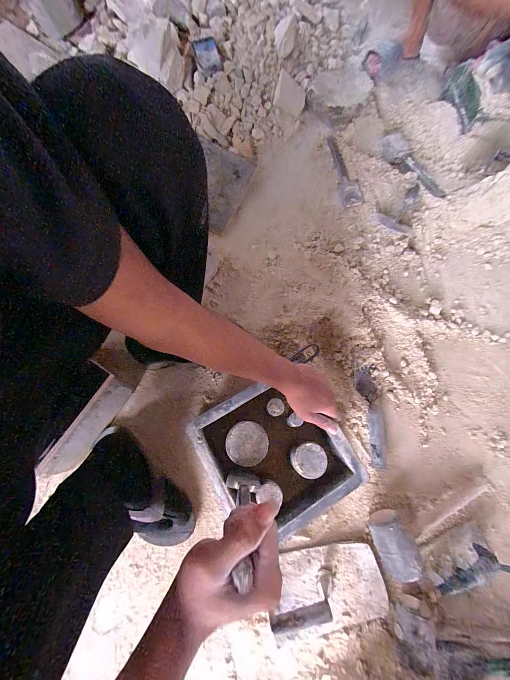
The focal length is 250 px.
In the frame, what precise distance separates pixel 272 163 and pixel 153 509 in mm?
948

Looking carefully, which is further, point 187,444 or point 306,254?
point 306,254

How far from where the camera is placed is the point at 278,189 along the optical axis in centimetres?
77.4

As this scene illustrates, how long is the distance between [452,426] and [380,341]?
0.247 m

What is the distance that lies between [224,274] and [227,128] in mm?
475

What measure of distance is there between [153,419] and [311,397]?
35.9 cm

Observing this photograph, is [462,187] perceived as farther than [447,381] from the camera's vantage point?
Yes

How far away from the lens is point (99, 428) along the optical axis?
52.1 cm

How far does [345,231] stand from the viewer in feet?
2.344

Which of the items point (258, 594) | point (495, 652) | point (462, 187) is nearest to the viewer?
point (258, 594)

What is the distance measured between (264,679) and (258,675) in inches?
0.41

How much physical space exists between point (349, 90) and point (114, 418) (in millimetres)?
1206

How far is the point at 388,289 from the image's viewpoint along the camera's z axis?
2.171 feet

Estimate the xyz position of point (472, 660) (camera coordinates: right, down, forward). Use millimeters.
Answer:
(392, 579, 456)

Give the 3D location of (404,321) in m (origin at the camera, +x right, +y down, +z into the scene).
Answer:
(0.367, -0.045, 0.618)

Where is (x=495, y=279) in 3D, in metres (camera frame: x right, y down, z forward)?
(0.654, -0.165, 0.686)

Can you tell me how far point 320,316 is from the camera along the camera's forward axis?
60.7cm

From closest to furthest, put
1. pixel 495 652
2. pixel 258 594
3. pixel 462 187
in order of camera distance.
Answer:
pixel 258 594, pixel 495 652, pixel 462 187

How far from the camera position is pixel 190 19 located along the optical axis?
723 millimetres

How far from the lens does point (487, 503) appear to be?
0.548 m

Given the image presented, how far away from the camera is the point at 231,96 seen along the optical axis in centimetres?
74.7

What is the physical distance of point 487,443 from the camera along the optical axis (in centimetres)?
57.9

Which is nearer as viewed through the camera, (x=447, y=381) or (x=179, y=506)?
(x=179, y=506)
